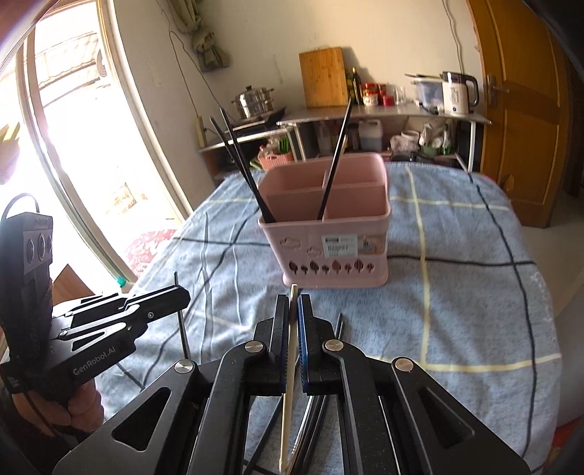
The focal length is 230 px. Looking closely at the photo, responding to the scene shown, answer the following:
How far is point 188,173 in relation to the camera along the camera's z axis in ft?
4.585

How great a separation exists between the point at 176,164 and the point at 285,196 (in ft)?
4.476

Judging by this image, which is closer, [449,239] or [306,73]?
[449,239]

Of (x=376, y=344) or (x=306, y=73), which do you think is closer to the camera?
(x=376, y=344)

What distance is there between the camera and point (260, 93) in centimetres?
119.6

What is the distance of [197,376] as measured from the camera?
6.6cm

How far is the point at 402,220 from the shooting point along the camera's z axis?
1.140ft

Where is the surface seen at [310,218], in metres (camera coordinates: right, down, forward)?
(0.024, -0.033, 0.273)

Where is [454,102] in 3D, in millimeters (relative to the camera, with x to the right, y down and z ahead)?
(797, -698, 702)

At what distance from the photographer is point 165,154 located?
1204mm

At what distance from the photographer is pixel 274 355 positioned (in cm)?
7.7

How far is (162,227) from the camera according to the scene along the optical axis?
2173 millimetres

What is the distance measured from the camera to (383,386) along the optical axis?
61mm

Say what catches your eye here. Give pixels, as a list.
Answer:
- pale wooden chopstick (288, 384)

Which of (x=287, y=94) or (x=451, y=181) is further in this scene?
(x=287, y=94)

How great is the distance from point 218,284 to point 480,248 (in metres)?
0.422

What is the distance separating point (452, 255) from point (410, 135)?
52.50 inches

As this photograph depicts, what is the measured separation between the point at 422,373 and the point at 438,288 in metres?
0.230
